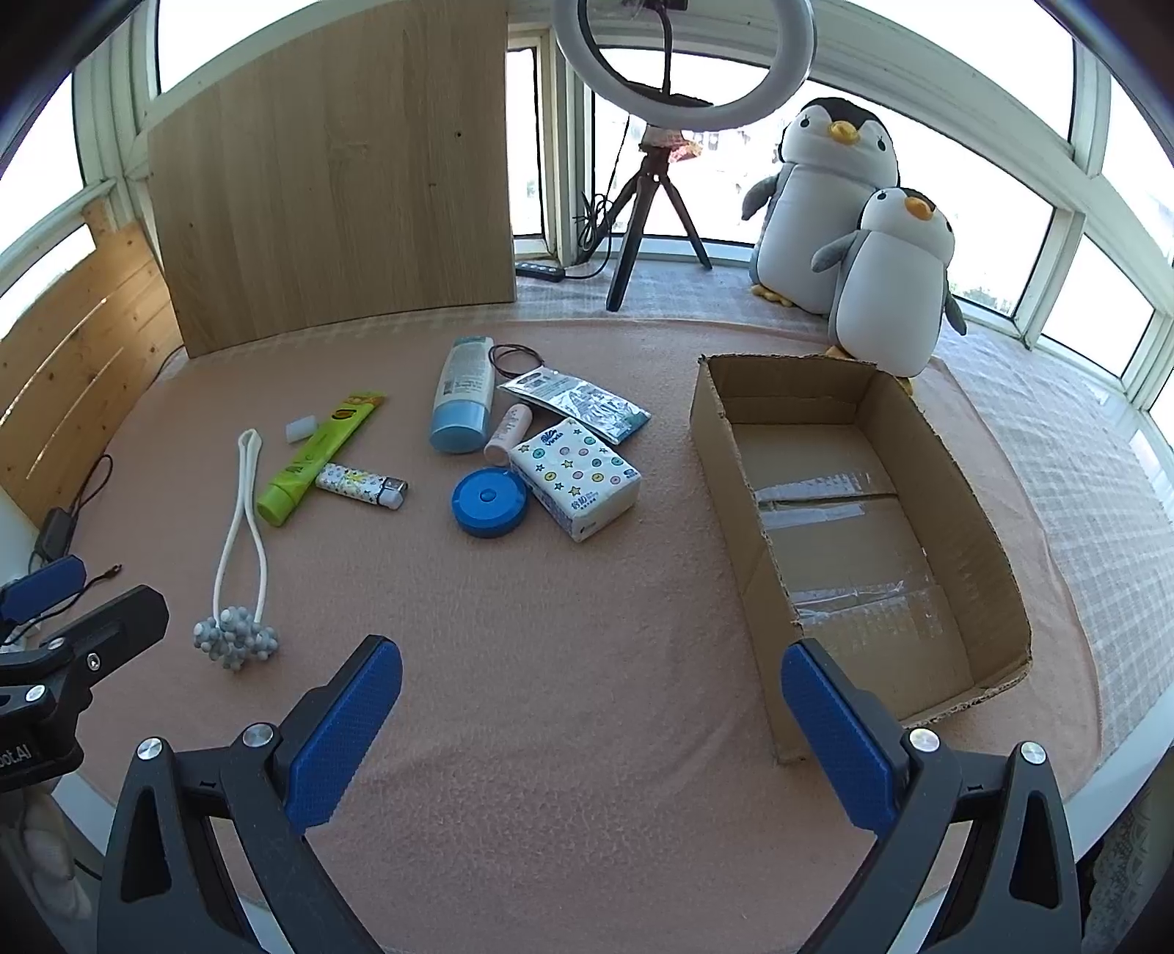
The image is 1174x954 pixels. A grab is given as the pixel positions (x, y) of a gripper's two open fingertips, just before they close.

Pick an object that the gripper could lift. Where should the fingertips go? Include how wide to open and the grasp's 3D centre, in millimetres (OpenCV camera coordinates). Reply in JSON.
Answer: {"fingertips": [[552, 547], [644, 476]], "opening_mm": 82, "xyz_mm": [8, 0, 288]}

